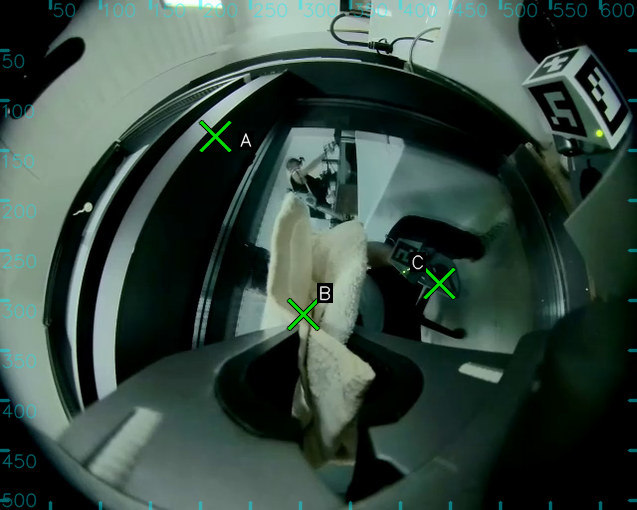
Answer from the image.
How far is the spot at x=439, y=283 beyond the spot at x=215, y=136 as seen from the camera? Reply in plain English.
6.9in farther.
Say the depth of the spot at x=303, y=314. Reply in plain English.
3.0in, roughly.
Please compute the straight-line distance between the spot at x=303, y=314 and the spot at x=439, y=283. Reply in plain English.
14.4in
